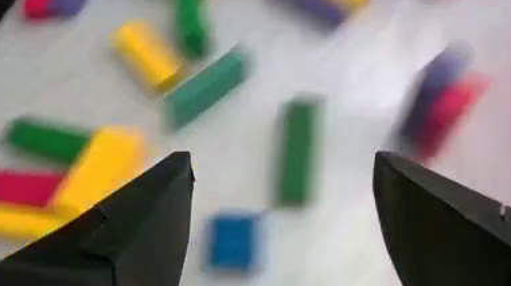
the small blue cube at [233, 226] measured width ... 1 inch
the small blue cube at [233, 226] depth value ... 11 inches
